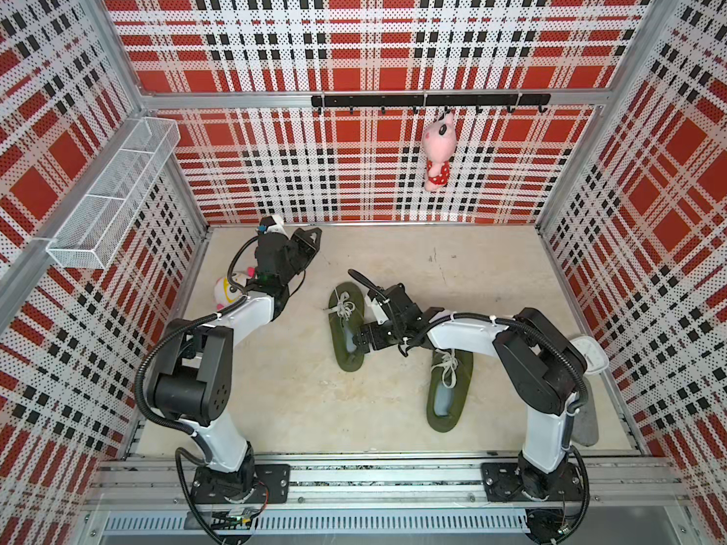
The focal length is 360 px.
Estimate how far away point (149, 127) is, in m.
0.912
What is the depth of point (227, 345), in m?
0.499
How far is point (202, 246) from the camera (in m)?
1.230
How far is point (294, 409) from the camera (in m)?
0.849
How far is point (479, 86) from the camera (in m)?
0.909
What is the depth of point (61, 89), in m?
0.692
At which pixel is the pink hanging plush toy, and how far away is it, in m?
(439, 133), 0.918 m
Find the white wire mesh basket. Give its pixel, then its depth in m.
(87, 240), 0.693 m
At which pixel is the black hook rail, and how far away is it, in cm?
(478, 102), 91.6 cm
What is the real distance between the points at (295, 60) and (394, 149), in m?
0.364
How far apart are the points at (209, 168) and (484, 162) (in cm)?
84.2
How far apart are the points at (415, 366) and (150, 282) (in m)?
0.748
